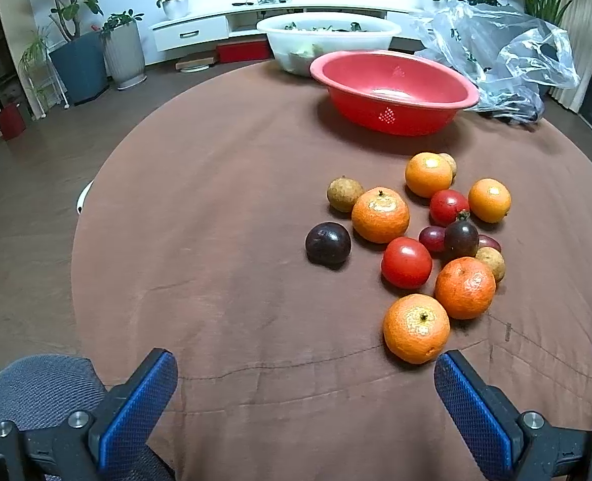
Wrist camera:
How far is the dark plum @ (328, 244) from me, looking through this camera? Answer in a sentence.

That's 198 millimeters.

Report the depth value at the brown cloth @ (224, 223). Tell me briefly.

About 239 millimeters from the camera.

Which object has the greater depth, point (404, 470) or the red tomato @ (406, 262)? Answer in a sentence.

The red tomato @ (406, 262) is further away.

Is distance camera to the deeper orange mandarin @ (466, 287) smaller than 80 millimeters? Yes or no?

No.

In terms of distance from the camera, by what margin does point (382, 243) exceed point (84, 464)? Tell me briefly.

About 165 millimeters further away.

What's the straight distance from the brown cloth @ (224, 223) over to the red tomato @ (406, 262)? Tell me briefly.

About 138 millimeters apart.

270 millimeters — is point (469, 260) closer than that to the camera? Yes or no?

Yes.

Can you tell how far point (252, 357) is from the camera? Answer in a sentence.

I'd estimate 168 millimeters.

